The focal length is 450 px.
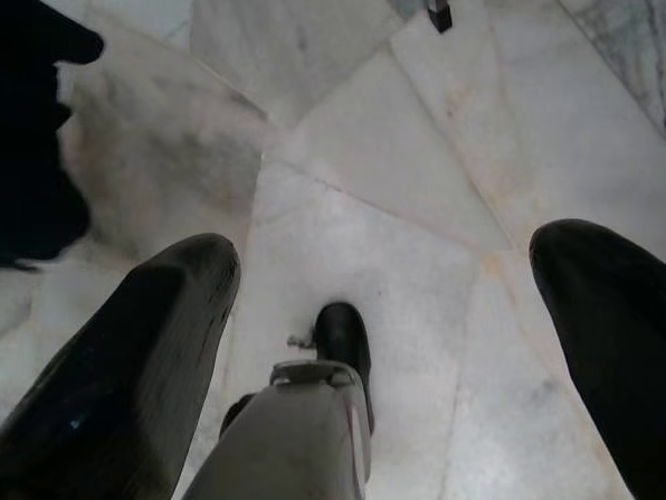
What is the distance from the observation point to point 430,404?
623 mm

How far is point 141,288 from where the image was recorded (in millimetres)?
71

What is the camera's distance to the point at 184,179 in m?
0.666

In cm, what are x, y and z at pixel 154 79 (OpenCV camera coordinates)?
(-26.7, -25.5, 67.8)

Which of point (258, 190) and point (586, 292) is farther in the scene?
point (258, 190)

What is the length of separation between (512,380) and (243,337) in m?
0.379

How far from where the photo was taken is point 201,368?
0.081 m

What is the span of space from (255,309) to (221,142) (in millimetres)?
248

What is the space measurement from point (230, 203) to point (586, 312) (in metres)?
0.614

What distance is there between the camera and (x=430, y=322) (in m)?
0.628

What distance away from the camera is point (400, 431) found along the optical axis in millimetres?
623

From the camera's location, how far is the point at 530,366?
621mm

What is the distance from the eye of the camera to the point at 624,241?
82 mm

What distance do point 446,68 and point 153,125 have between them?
1.437 ft

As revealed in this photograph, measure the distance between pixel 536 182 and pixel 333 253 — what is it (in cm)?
30.3

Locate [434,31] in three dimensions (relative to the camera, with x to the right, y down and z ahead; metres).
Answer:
(0.147, -0.316, 0.651)

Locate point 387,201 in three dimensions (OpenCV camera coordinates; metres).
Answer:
(0.077, -0.068, 0.643)

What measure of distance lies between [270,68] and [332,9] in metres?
0.125

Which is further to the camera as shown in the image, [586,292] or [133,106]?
[133,106]

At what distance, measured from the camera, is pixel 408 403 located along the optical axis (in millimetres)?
624
